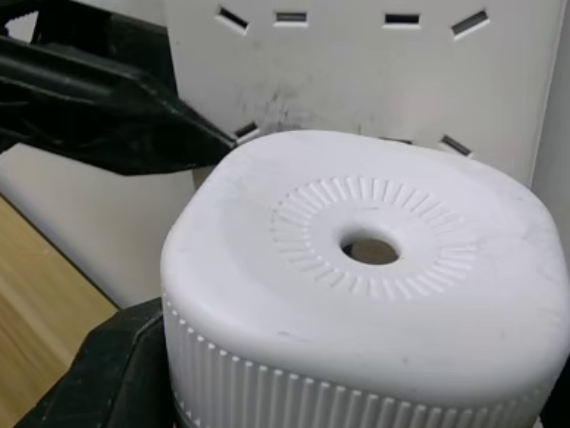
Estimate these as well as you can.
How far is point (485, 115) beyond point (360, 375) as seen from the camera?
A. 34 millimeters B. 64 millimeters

B.

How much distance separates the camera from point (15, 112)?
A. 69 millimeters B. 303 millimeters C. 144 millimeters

C.

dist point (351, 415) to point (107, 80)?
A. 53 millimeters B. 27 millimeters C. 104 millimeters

C.

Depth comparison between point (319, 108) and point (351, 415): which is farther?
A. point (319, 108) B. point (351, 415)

A.

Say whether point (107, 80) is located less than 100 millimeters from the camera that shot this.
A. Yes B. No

B.

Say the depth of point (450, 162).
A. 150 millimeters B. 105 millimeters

B.

